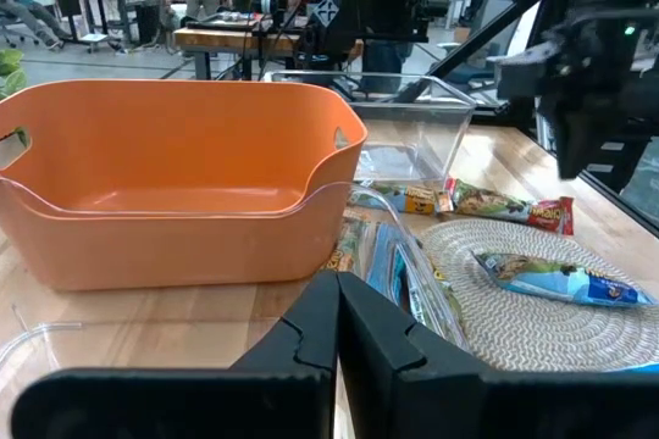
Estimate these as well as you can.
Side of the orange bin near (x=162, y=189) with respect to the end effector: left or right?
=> Left.
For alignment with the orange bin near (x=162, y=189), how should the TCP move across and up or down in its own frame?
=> 171 millimetres left / 59 millimetres down.
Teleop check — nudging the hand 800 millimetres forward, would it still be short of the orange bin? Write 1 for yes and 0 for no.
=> 0
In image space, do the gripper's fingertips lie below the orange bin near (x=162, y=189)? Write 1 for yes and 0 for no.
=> 1.
